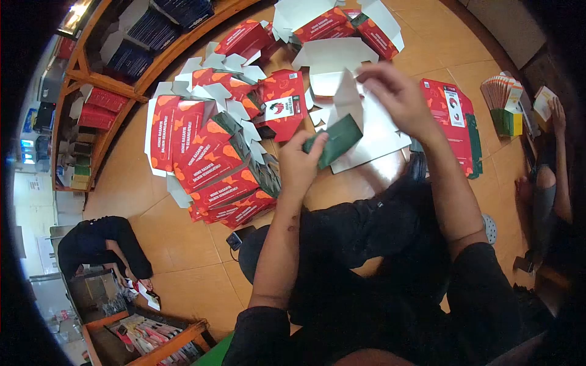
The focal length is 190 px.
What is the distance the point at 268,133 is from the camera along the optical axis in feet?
1.943

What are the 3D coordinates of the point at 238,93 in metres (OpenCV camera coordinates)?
(-0.155, -0.233, 0.419)

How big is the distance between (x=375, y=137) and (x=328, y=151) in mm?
276

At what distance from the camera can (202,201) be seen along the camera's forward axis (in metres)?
0.406

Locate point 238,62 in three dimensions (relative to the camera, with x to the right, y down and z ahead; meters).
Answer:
(-0.186, -0.372, 0.461)

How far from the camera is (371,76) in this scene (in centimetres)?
21.8

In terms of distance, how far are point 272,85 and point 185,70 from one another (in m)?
0.308

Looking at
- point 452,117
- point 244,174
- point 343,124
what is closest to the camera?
point 343,124

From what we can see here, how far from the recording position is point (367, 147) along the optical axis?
1.801 ft

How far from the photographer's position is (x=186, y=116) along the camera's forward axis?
12.45 inches

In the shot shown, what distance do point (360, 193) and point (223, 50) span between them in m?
0.649

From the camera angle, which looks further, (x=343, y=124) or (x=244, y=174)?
(x=244, y=174)

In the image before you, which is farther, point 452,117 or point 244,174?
point 452,117

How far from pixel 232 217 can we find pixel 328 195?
299 mm

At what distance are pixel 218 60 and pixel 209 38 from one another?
2.263 feet

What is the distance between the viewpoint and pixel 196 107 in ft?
1.051

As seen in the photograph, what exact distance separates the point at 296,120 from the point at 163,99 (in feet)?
1.183

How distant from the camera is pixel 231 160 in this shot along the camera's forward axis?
0.374 metres

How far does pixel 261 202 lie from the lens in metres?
0.471

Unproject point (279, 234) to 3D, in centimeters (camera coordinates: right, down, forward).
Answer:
(-3.6, 9.0, 33.3)

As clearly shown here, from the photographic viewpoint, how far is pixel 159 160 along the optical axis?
1.087ft

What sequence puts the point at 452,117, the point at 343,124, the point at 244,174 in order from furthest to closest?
the point at 452,117 > the point at 244,174 > the point at 343,124
